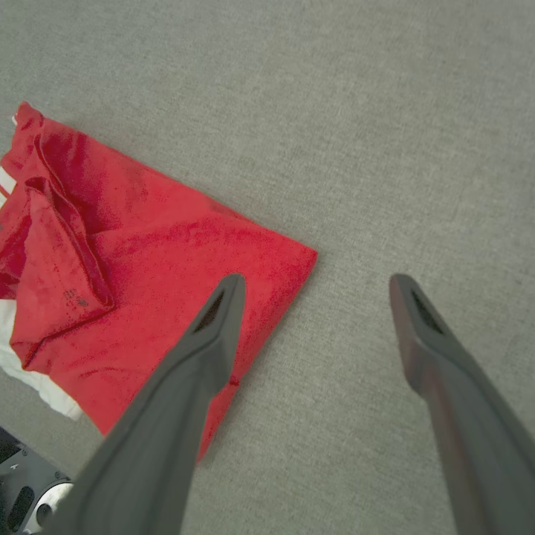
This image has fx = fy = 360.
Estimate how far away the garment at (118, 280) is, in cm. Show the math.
Physical span: about 16.5 cm
Opposite edges: (53, 408), (170, 178)
Apparent span = sqrt((170 - 53)^2 + (408 - 178)^2) = 258 px
Distance = focal length * physical span / apparent span = 360 * 16.5 / 258 = 23.0 cm
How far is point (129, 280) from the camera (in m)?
0.218
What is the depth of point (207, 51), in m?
0.271
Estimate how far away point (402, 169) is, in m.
0.226
